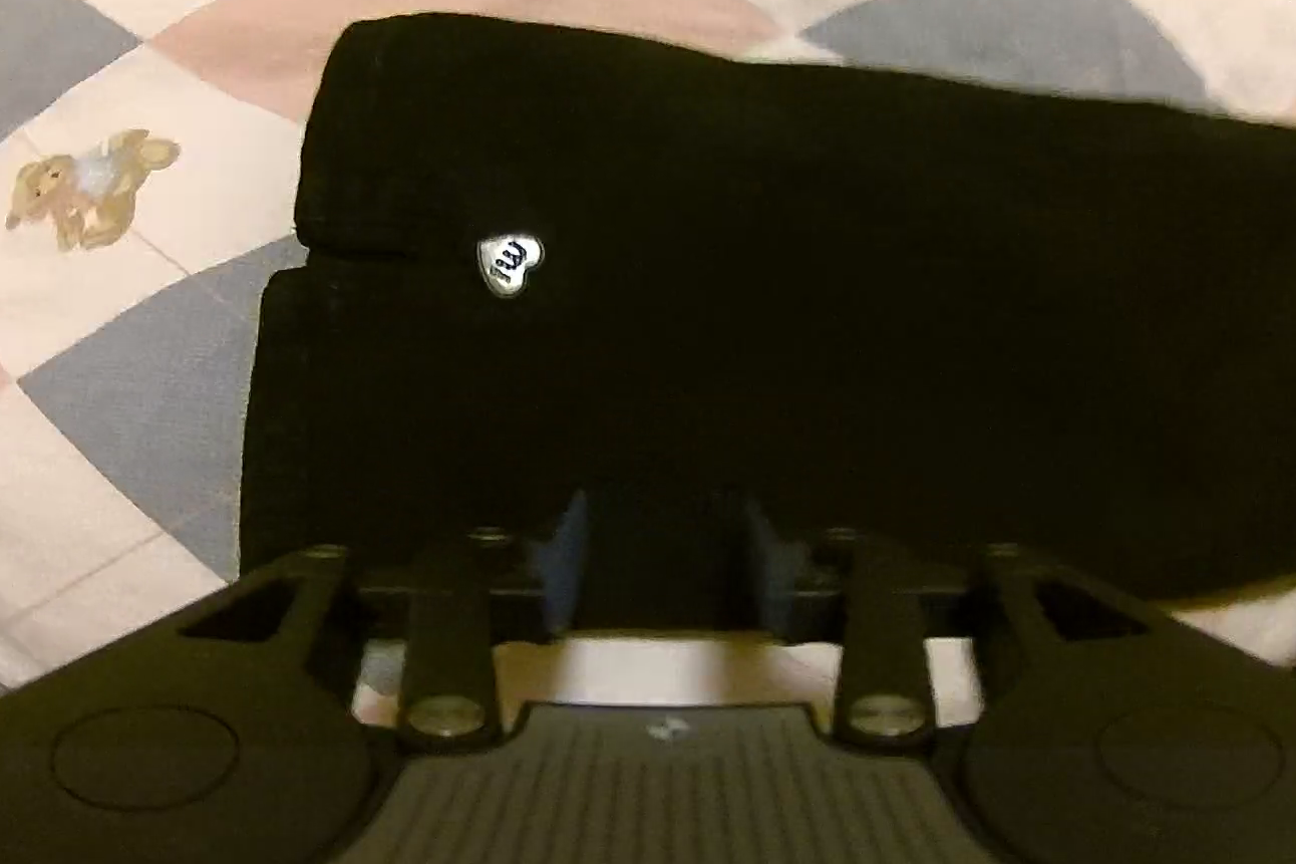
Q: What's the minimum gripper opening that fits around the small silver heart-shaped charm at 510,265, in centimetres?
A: Around 1.7 cm.
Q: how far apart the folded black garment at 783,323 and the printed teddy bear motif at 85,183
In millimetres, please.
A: Around 234 mm.
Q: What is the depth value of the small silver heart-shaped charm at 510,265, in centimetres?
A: Around 18.3 cm.
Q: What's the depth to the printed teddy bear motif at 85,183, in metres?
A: Around 0.197 m.
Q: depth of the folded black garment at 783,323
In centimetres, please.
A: Around 18.9 cm.
